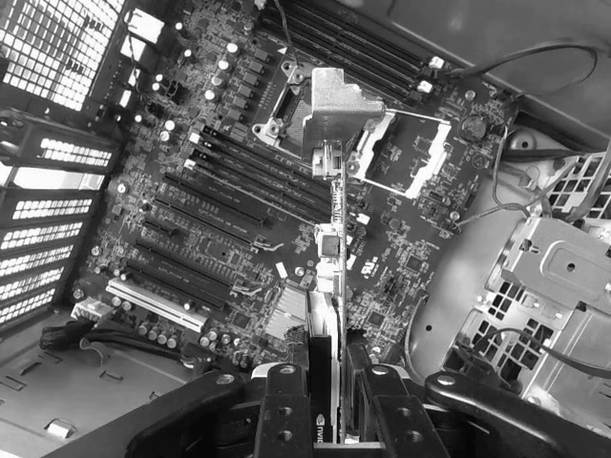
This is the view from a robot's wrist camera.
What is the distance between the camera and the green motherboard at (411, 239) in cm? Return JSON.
{"estimate_cm": 32.5}

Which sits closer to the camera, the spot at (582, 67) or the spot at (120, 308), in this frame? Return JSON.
{"estimate": "spot at (582, 67)"}

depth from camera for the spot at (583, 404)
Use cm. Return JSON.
{"estimate_cm": 25.8}

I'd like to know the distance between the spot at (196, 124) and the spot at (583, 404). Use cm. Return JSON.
{"estimate_cm": 35.6}

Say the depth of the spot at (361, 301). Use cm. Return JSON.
{"estimate_cm": 32.9}

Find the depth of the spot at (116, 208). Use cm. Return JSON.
{"estimate_cm": 31.6}

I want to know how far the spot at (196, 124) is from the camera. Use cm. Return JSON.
{"estimate_cm": 31.0}

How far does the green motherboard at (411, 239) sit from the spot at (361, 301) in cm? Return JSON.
{"estimate_cm": 6.8}

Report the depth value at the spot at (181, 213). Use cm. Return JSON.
{"estimate_cm": 31.3}

